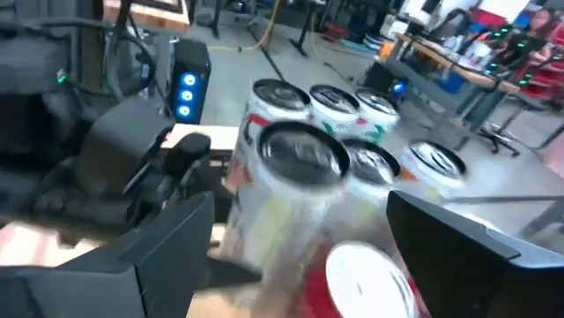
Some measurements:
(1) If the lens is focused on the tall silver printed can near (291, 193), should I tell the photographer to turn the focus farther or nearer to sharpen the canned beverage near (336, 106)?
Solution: farther
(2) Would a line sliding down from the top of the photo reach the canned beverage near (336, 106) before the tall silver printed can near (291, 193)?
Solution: yes
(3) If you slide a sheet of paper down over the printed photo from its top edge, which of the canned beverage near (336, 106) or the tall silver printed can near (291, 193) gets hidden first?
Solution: the canned beverage
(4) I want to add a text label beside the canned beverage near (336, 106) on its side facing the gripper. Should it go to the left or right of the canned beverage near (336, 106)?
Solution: left
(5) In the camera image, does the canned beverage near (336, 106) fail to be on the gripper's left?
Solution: yes
